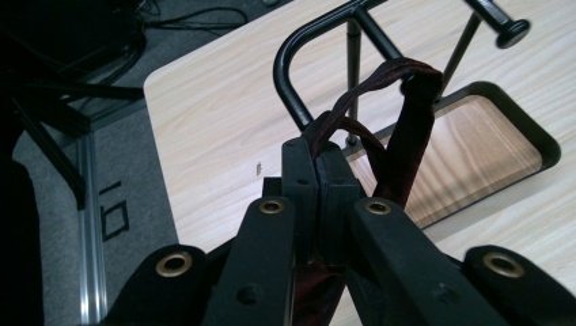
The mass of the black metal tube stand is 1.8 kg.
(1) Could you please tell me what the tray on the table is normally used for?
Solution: It is normally used for holding or carrying items.
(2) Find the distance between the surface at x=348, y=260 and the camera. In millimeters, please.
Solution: 83
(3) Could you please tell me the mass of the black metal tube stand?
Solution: 1.8 kg
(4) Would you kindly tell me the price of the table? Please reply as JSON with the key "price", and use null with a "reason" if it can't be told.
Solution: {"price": null, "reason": "The price of the table can't be told from the photo."}
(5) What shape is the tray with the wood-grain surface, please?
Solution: Rectangular with rounded corners
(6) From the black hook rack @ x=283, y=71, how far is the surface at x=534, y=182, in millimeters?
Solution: 265
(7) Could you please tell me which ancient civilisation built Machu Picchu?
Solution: The Inca
